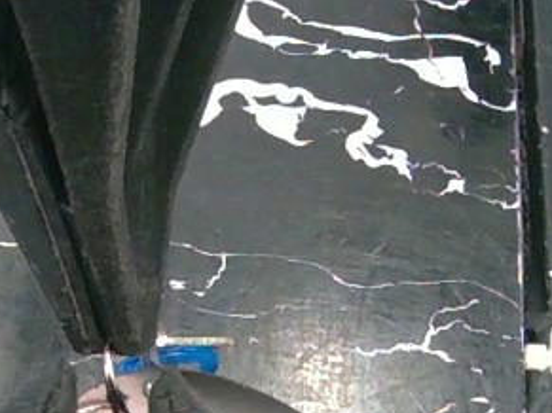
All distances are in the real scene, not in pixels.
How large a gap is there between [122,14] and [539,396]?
0.658 ft

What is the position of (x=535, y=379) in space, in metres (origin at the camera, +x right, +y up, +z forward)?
(0.075, -0.052, 0.255)

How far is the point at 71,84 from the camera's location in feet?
0.324

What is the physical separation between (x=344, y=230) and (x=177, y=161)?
128 mm

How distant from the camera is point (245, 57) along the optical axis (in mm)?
290

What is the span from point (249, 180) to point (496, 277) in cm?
8.1

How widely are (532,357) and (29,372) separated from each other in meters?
0.149

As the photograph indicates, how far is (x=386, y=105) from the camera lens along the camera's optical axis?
11.44 inches

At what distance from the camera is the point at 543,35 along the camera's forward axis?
321 mm

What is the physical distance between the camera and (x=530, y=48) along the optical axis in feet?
1.036

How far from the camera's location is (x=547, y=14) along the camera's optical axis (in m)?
0.326

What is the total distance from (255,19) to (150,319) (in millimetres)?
183

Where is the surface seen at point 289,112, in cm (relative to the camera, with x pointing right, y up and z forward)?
(0.3, 3.1, 28.2)

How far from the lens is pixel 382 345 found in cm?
24.7

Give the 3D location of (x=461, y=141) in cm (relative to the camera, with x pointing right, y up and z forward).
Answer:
(5.9, 2.1, 28.9)

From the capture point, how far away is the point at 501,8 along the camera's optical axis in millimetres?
322

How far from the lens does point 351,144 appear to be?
280mm

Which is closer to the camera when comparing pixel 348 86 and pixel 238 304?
pixel 238 304

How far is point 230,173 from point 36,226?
151 millimetres
